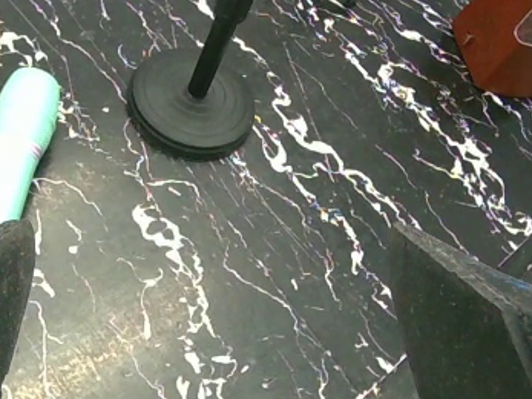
Query: How much further along its pointing direction must the tool tip go to reach the level of the teal-green microphone (millimetres)? Leave out the unit.
Result: 214
Query: How far do the fingertips need to slide left or right to match up with the teal-green microphone (millimetres)? Leave out the unit. Count right as positive.
Result: -132
Query: How far from the tips of my gripper is the round-base stand at pixel (183,125) (millimetres)? Leave out the unit.
Result: 335
